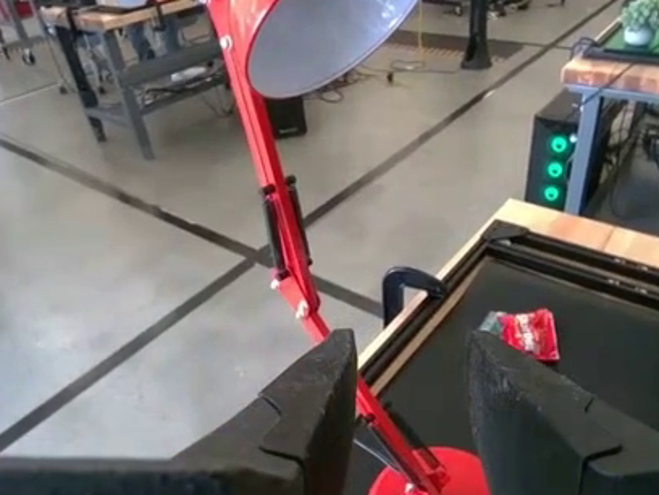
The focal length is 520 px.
How far left or right should I steer the arm to line up with the red lamp?
Answer: 1.8 inches to the left, more or less.
Given the gripper's current pointing direction, how far ahead of the fingertips is the red lamp?
Answer: Still 8.4 inches.
In the camera on the hand, the red lamp is how much up or down from the gripper center line?
Answer: Just 3.3 inches up.
